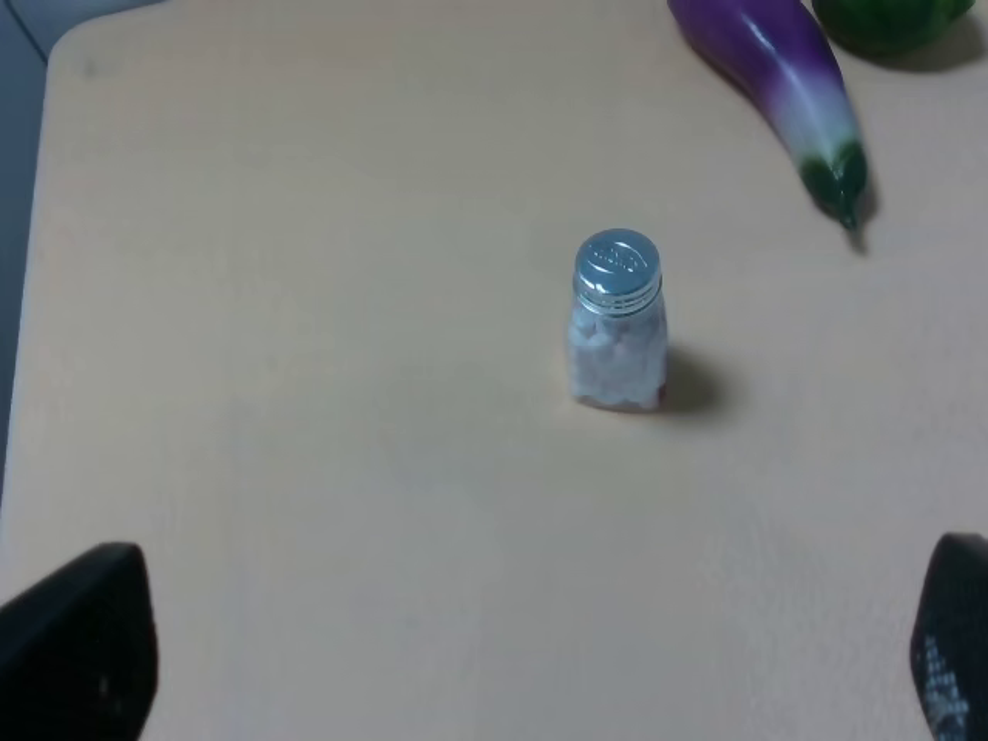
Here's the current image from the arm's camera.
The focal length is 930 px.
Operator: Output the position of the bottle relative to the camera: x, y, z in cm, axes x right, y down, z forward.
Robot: (4.3, -1.6, 34.5)
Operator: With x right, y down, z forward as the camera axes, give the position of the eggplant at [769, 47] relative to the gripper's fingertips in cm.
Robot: (12.5, -18.8, 33.0)
